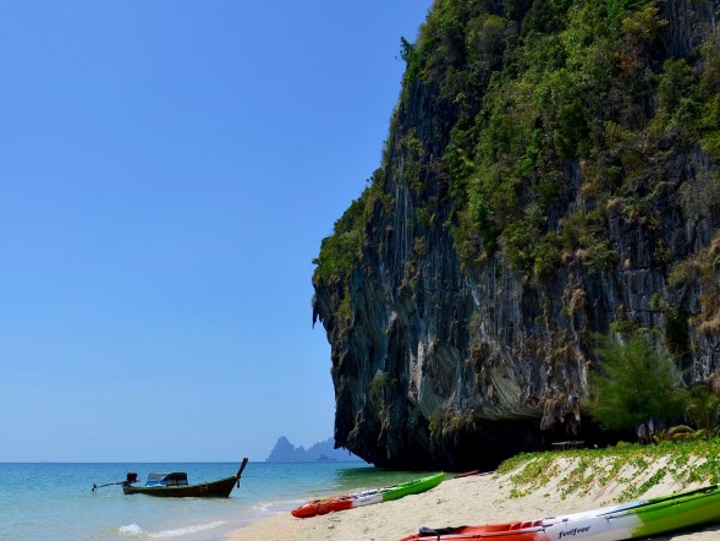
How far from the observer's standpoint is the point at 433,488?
25.0 metres

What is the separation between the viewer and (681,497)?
10.4 meters

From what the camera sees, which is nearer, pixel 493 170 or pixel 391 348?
pixel 493 170

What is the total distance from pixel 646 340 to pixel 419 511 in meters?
13.8

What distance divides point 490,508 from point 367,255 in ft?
125

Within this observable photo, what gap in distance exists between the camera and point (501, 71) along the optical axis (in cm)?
4284

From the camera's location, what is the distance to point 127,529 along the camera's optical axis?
2451 centimetres

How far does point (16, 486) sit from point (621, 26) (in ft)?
168

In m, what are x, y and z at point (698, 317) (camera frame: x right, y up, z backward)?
(11.65, -1.61, -28.06)

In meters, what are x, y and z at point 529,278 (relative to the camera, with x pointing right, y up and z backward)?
(7.51, -0.34, -36.00)

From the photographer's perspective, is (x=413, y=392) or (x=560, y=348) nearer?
(x=560, y=348)

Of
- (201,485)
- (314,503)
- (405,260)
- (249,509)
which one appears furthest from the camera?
(405,260)

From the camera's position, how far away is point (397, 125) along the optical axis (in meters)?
51.5

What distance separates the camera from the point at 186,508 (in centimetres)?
3244

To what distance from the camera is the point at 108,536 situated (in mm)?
22858

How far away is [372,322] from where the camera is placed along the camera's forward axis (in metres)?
56.1

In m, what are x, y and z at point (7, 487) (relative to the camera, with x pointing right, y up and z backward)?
(-24.37, -15.01, -56.82)

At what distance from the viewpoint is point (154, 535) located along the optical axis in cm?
2294

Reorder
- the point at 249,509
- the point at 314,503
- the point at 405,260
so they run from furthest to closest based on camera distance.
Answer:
the point at 405,260 > the point at 249,509 > the point at 314,503

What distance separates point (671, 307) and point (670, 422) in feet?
14.1

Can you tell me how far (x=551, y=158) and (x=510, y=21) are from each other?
11.7m

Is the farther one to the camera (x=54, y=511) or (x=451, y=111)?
(x=451, y=111)

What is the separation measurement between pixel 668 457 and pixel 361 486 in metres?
26.7
